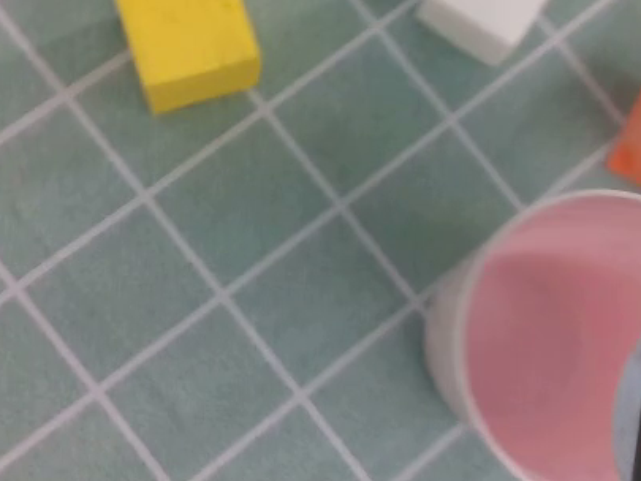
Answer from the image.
Would point (280, 280) be more than 600 millimeters from the camera in this shot?
(A) Yes
(B) No
Answer: (B)
In this image, is point (185, 81) over 580 millimeters away from the camera?
(A) Yes
(B) No
Answer: (B)
In this picture, how far from the camera is point (284, 187)?
(A) 657 millimeters
(B) 80 millimeters
(C) 326 millimeters
(D) 162 millimeters
Answer: (C)
Is point (223, 415) less than 600 millimeters out from the lens?
(A) Yes
(B) No
Answer: (A)
